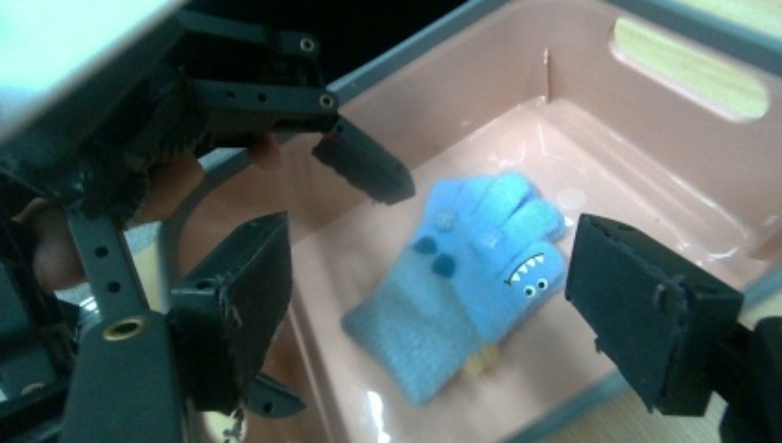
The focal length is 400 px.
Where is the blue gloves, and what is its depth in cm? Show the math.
Position in the image: (467, 277)
Opposite edges: (417, 233), (508, 332)
Size in the image = √((508 − 417)² + (332 − 233)²) = 134 px
True size ≈ 7.3 cm
Distance from the camera = focal length × true size ÷ size in the image = 400 × 7.3 ÷ 134 = 21.8 cm
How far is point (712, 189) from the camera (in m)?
0.202
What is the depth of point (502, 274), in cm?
20.5
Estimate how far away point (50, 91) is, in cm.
9.9
